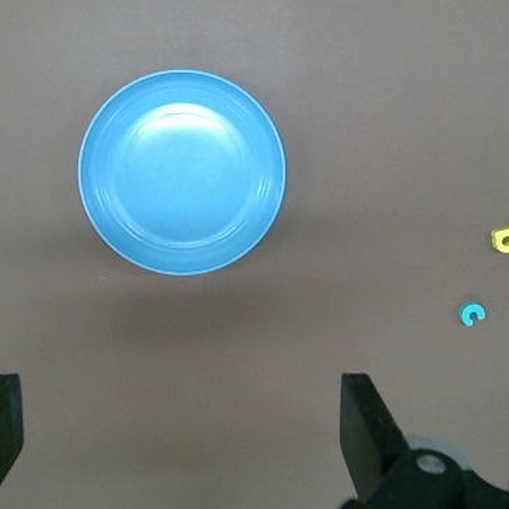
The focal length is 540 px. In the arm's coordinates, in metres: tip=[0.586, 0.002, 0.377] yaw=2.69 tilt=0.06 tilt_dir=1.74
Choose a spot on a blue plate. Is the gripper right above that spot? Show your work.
Blue plate: at (182, 171)
Where the gripper would land: (194, 193)
Error right in the image: about -0.011 m
Error up in the image: about 0.021 m
Image right, in the arm's axes = (cos(yaw), sin(yaw)) = (cos(2.69), sin(2.69)) = (-0.900, 0.436)
Image up, in the arm's axes = (-sin(yaw), cos(yaw)) = (-0.436, -0.900)
Move = error right * image right + error up * image up = -0.011 * (-0.900, 0.436) + 0.021 * (-0.436, -0.900) = (0.001, -0.024) m
New position = tip + move = (0.586, 0.002) + (0.001, -0.024) = (0.587, -0.022) m
Length of the move = sqrt(0.001^2 + (-0.024)^2) = 0.024 m
Lined up (within 0.02 m)? 0.024 >= 0.02, so no
